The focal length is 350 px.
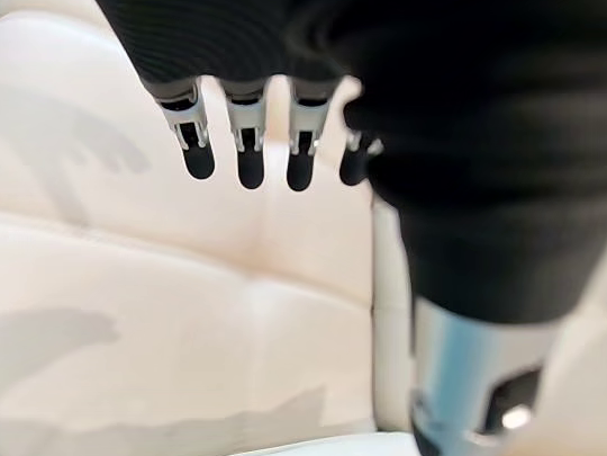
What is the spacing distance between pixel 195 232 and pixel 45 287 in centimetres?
12.0

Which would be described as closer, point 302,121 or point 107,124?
point 302,121

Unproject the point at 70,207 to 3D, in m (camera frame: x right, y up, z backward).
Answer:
(-0.173, 0.015, -0.263)

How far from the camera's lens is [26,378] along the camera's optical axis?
8.84 inches

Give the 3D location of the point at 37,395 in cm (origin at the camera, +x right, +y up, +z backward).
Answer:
(-17.3, -10.9, -22.6)

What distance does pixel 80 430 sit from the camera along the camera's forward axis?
0.24m

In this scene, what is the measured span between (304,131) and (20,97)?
0.785 feet

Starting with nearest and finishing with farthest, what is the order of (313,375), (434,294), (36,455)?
(434,294), (36,455), (313,375)

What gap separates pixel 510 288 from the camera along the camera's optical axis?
5.3 centimetres

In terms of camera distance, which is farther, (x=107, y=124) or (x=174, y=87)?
(x=107, y=124)

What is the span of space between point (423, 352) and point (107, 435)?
0.897 ft

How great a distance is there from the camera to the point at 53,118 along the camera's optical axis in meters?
0.27

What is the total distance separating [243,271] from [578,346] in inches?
19.71

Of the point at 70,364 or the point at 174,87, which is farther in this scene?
the point at 70,364

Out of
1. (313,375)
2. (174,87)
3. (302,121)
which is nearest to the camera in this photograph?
(174,87)

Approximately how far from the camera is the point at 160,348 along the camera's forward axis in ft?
0.94

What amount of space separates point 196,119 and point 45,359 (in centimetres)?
20.4

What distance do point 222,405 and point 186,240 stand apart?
15.6cm

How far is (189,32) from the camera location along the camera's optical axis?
7.3 cm

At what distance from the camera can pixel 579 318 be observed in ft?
1.69

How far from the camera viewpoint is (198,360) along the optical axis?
1.010 feet

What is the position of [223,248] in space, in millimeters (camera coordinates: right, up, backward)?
(-79, -20, -347)

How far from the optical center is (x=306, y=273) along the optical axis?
43.0 cm
